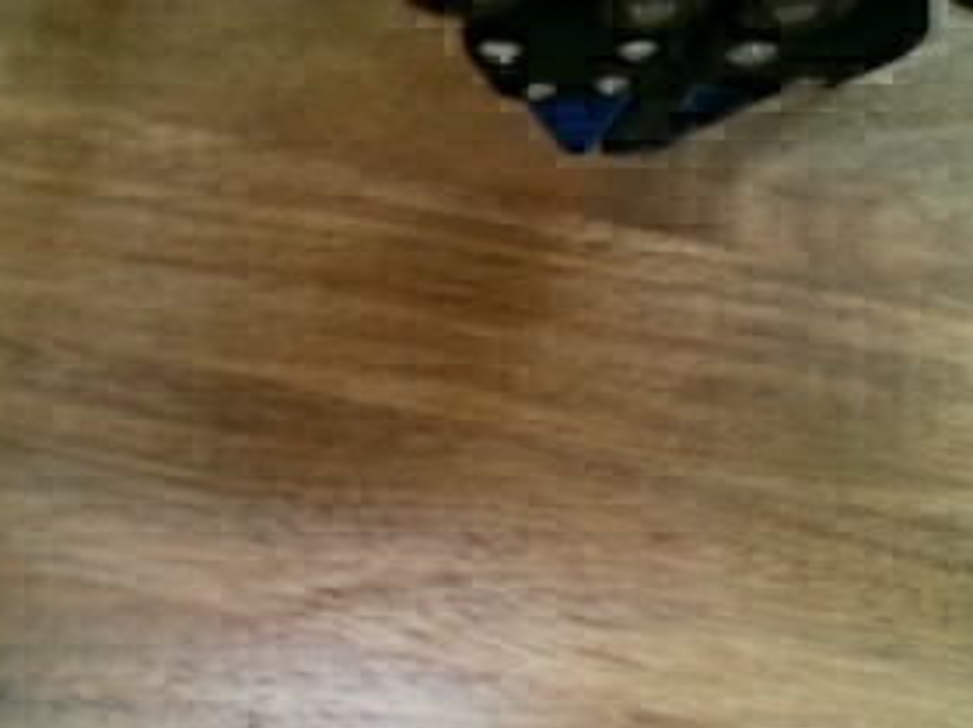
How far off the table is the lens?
19.3 centimeters

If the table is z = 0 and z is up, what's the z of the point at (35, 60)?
0.0 centimeters

